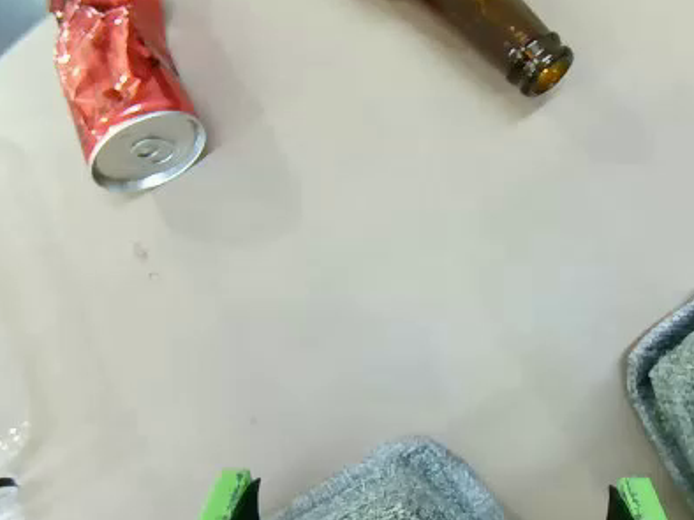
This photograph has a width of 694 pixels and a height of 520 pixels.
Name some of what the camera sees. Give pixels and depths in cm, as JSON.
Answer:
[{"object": "table", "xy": [409, 252], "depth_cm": 25.5}]

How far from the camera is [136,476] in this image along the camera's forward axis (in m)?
0.262

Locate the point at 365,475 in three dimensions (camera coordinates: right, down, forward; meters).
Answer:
(0.007, 0.082, 0.234)

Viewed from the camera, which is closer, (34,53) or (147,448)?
(147,448)

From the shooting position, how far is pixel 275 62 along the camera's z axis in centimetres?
28.8

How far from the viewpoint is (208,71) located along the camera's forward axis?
0.296m

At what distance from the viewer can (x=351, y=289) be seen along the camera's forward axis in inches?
10.13

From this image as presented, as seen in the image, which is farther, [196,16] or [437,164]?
[196,16]

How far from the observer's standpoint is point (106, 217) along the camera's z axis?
29.1cm

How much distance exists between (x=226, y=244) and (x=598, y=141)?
163mm

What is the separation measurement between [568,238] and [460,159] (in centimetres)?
5.4

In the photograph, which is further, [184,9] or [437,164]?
[184,9]

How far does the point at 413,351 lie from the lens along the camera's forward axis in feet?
0.809

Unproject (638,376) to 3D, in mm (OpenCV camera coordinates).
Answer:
(109, 42, 220)

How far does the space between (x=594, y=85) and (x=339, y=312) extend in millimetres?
145

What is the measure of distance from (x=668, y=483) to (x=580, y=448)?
39 mm

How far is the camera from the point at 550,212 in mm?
246

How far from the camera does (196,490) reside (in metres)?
0.254
